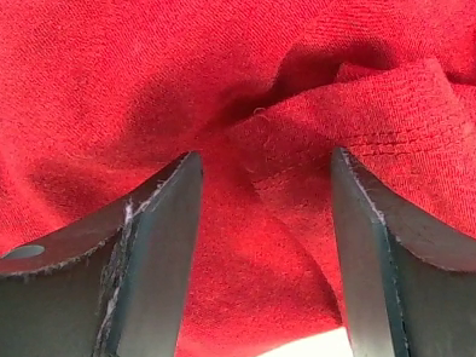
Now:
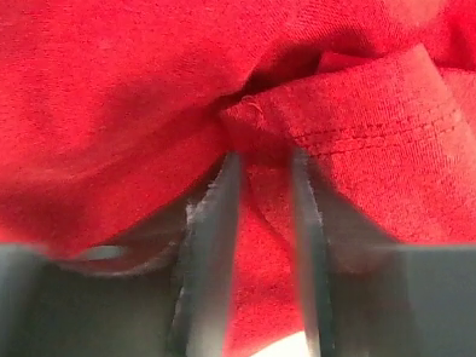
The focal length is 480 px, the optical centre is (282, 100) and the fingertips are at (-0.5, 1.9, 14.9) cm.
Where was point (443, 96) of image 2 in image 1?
[454, 108]
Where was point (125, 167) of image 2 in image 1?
[156, 159]
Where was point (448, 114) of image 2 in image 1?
[458, 125]
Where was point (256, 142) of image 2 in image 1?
[266, 144]
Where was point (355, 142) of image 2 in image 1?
[368, 148]
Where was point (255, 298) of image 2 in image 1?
[275, 298]
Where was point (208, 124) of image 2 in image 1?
[232, 124]
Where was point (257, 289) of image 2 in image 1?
[277, 290]
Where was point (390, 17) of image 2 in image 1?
[411, 35]
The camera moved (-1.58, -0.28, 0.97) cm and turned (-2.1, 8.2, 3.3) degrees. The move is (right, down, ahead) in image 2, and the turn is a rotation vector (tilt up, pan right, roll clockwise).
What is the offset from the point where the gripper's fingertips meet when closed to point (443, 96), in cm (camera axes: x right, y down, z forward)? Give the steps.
In image 1: (454, 108)
Lens distortion: small
Corrected for the turn = (454, 108) rotated by (2.1, -8.2, -3.3) degrees = (380, 83)
Disparity in x = 380 - 443 = -63 px
Pixels from centre = 380 - 282 = 98 px
Depth = (focal length * move right - pixels from centre * move ahead) / disparity = (480 * (-1.58) - 98 * 0.97) / (-63) = (-758.4 - 95.06) / (-63) = -853.46 / (-63) = 13.5 cm
Right of the camera = (x - centre x) * depth / focal length = (443 - 282) * 13.5 / 480 = 4.5 cm
Down from the camera = (y - centre y) * depth / focal length = (96 - 100) * 13.5 / 480 = -0.1 cm
From the fingertips = (right, down, depth) - fingertips = (4.5, -0.1, 13.5) - (-0.5, 1.9, 14.9) = (5.0, -2.0, -1.4) cm
Between the fingers? no
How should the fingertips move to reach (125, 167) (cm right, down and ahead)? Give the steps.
In image 1: (156, 159)
Lens distortion: small
Corrected for the turn = (156, 159) rotated by (2.1, -8.2, -3.3) degrees = (83, 153)
Disparity in x = 83 - 125 = -42 px
Pixels from centre = 83 - 282 = -199 px
Depth = (focal length * move right - pixels from centre * move ahead) / disparity = (480 * (-1.58) - (-199) * 0.97) / (-42) = (-758.4 - (-193.03)) / (-42) = -565.37 / (-42) = 13.5 cm
Right of the camera = (x - centre x) * depth / focal length = (125 - 282) * 13.5 / 480 = -4.4 cm
Down from the camera = (y - centre y) * depth / focal length = (167 - 100) * 13.5 / 480 = 1.9 cm
From the fingertips = (right, down, depth) - fingertips = (-4.4, 1.9, 13.5) - (-0.5, 1.9, 14.9) = (-3.9, 0.0, -1.4) cm
Between the fingers? maybe
